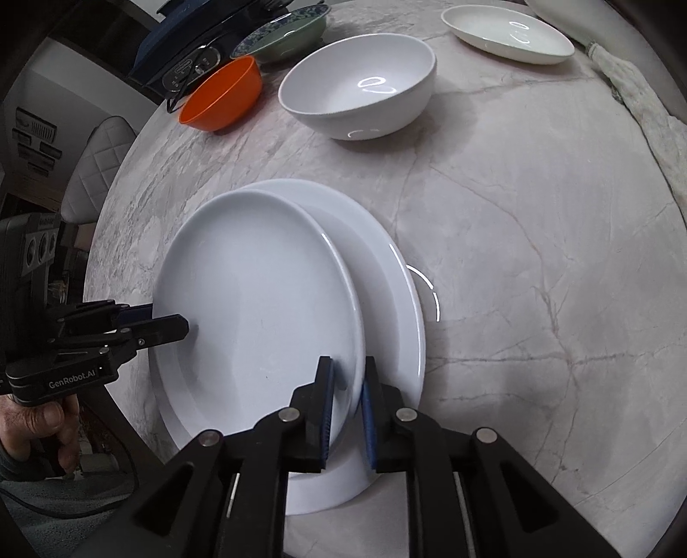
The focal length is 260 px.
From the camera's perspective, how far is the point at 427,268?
5.45 inches

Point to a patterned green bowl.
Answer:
[283,38]

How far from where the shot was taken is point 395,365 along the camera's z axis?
11.4 centimetres

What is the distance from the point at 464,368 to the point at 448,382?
0.036ft

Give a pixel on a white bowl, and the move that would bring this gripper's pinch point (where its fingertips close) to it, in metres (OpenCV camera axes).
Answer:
(358, 86), offset (0.011, -0.221, 0.046)

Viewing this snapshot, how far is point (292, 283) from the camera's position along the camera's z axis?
14.6 cm

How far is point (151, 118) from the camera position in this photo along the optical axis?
0.418 m

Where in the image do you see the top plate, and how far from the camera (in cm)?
(257,300), 15.7 cm

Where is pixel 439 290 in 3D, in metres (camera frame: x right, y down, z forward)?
(0.050, -0.004, 0.134)

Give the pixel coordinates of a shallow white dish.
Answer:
(507, 34)

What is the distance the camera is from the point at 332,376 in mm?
108

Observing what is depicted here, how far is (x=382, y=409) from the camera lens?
8.5cm

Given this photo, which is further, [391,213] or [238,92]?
[238,92]

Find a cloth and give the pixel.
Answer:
[644, 112]

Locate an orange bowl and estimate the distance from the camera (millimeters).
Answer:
(223,94), 175 millimeters

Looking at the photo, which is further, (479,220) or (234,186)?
(234,186)

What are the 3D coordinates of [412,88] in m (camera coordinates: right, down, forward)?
(0.036, -0.111, 0.103)

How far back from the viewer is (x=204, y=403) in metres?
0.160

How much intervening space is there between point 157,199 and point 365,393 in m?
0.353

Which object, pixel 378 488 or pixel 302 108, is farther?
pixel 302 108

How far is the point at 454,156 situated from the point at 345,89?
0.115 m

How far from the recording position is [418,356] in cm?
11.0

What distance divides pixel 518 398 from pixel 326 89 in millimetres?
251
